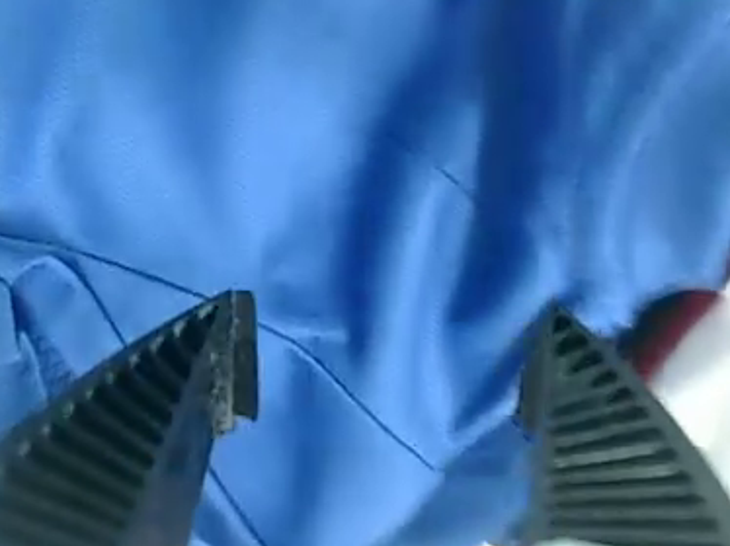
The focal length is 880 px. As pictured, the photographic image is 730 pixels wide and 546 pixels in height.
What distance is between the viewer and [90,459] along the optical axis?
0.314 ft

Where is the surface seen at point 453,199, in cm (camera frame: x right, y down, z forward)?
(1.7, -1.4, 16.9)

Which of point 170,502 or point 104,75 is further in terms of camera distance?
point 104,75

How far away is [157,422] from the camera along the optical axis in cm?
10.3

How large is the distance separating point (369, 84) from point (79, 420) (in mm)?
91

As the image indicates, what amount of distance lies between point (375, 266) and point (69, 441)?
8.1 centimetres

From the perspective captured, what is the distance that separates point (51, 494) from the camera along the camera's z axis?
0.091 metres

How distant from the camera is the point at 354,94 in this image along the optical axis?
16.6 centimetres

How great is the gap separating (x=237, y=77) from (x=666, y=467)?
0.326ft

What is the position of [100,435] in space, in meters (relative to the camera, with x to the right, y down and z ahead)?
(-0.030, 0.018, 0.099)

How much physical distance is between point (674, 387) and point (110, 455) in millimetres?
109

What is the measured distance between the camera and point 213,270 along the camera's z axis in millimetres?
164

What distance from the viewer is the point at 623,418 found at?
10.4 centimetres

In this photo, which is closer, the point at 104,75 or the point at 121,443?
the point at 121,443

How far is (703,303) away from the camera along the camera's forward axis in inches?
6.46

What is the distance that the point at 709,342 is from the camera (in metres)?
0.164

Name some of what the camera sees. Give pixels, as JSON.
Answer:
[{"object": "blue fabric", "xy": [252, 22]}]

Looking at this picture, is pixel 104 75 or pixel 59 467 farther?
pixel 104 75
